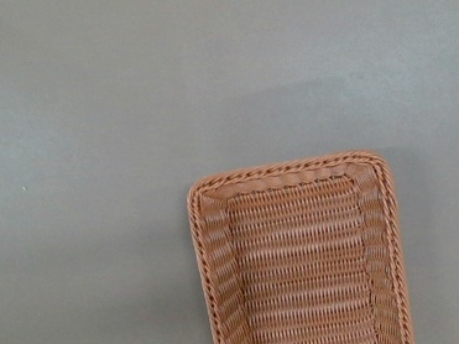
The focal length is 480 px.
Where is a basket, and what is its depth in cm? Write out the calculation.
Pixel: (297, 240)
Edge pixels: (208, 311), (404, 278)
Apparent size = √((404 − 208)² + (311 − 278)²) = 199 px
Real size ≈ 24.3 cm
Depth = focal length × real size / apparent size = 480 × 24.3 / 199 = 58.6 cm
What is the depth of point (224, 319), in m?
0.610
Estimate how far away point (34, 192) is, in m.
0.648
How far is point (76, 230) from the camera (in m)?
0.653
